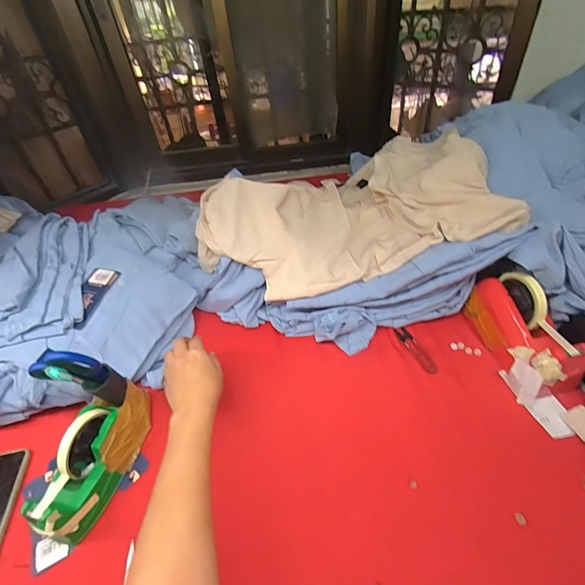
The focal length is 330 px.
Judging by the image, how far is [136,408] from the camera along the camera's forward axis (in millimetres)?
490

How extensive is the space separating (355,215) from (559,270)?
338 millimetres

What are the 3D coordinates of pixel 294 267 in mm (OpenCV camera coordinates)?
(3, -42, 576)

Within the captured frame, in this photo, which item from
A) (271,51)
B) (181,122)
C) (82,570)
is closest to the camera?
(82,570)

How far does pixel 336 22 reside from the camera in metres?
1.060

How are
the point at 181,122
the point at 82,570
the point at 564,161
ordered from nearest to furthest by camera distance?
the point at 82,570 < the point at 564,161 < the point at 181,122

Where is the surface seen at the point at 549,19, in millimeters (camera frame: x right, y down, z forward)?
(610, -647, 793)

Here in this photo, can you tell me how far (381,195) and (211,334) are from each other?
1.401 feet

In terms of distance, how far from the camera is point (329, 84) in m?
1.170

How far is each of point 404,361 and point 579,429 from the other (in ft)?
0.770

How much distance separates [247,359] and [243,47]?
1.264 m

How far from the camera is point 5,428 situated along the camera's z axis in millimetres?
528

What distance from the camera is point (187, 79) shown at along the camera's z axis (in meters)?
1.360

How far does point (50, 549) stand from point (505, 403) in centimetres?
63.7

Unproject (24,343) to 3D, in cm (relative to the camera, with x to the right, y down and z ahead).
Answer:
(-40.8, 7.8, 51.0)

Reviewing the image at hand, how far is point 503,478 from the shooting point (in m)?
0.422

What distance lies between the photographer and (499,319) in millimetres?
526

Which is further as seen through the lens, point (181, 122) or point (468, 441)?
point (181, 122)

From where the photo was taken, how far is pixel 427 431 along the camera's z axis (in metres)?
0.467

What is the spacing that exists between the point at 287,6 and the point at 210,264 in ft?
3.505

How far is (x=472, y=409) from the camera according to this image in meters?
0.483

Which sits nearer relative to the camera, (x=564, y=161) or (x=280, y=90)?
(x=564, y=161)

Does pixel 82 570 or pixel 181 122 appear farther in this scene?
pixel 181 122
